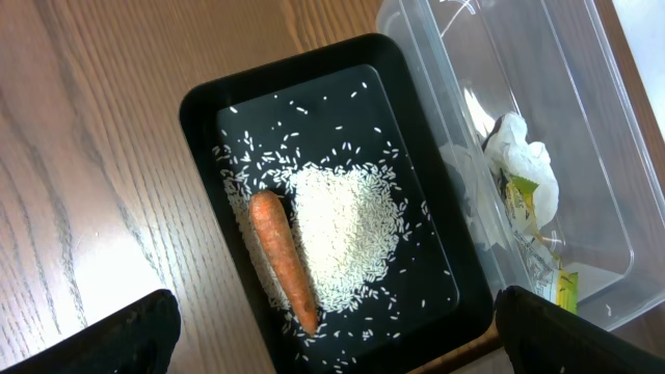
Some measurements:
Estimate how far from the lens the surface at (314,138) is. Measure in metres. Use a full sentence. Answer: The surface at (314,138) is at a depth of 0.304 metres.
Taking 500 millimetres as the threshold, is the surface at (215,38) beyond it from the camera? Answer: no
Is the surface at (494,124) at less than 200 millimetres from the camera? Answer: no
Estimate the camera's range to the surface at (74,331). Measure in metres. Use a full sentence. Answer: From where the picture was taken, the surface at (74,331) is about 0.269 metres away.
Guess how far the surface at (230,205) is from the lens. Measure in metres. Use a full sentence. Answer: Measured from the camera, the surface at (230,205) is 0.286 metres away.
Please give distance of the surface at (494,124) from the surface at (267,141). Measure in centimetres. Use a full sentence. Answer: A straight line from the surface at (494,124) to the surface at (267,141) would be 22.2 centimetres long.
